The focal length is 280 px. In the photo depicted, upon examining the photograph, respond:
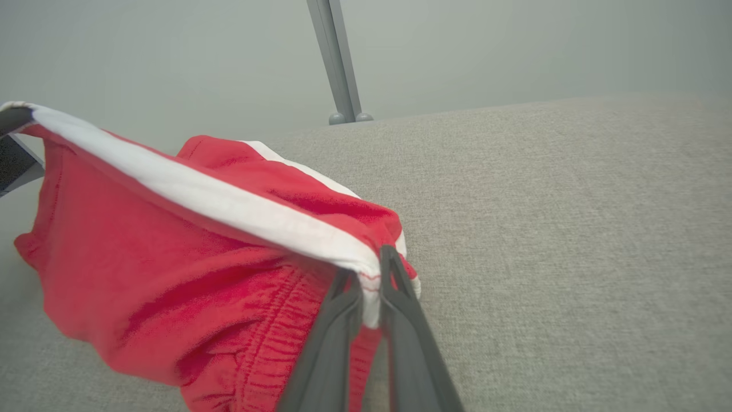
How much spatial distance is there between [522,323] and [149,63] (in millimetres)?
825

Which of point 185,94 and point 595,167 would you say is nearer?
point 595,167

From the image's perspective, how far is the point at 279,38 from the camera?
53.8 cm

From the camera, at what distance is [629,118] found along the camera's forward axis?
24.4 cm

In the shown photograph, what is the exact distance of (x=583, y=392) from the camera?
111 mm

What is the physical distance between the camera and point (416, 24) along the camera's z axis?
0.484 metres

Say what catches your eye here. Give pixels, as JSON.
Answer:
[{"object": "elastic waistband", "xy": [269, 332]}]

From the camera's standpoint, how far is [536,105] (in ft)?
0.988

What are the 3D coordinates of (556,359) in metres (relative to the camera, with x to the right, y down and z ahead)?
(0.084, 0.056, 0.120)

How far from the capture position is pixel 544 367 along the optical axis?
119mm

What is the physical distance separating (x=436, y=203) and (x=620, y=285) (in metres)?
0.109

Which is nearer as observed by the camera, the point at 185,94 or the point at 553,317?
the point at 553,317

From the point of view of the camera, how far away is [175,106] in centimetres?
66.9

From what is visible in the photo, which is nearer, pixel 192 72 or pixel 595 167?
pixel 595 167

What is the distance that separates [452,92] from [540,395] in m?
0.575

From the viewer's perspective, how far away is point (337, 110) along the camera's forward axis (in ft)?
2.090

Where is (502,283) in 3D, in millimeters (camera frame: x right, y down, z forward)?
(72, 28, 147)

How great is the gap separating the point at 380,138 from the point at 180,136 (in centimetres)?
68.4
